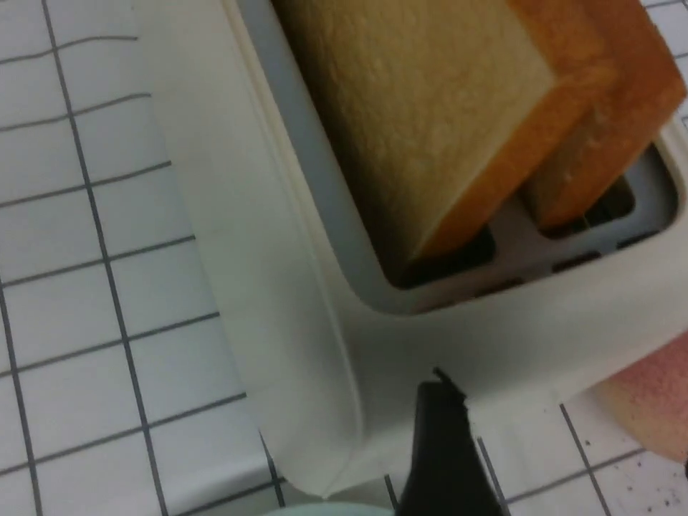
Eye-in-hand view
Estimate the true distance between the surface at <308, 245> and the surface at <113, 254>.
7.9 inches.
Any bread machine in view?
Yes.
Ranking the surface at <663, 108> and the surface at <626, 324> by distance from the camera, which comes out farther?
The surface at <626, 324>.
